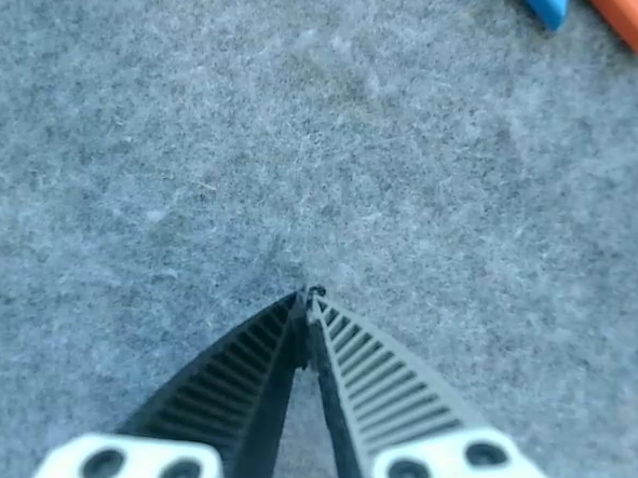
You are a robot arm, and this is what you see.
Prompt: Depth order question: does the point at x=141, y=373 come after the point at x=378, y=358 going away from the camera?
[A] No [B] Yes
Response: B

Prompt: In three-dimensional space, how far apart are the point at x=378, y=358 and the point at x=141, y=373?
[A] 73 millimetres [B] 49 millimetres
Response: A

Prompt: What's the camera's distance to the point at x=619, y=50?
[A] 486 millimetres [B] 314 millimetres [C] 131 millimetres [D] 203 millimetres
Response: C

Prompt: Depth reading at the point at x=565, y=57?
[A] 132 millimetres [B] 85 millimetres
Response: A

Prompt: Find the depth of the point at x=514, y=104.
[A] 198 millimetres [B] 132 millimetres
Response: B

